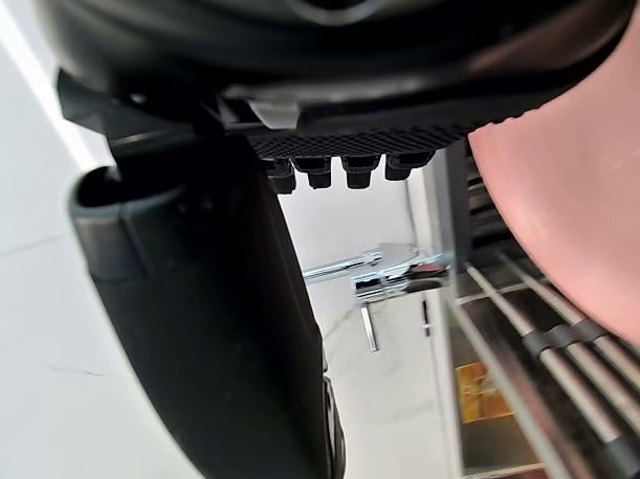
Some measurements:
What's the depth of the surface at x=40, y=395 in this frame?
Approximately 543 millimeters.

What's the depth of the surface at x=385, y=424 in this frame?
Approximately 571 millimeters.

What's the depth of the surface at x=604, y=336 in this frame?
Approximately 178 millimeters.

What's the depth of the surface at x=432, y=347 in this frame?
Approximately 505 millimeters.

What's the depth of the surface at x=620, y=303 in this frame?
Approximately 170 millimeters.

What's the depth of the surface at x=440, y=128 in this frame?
Approximately 63 millimeters.

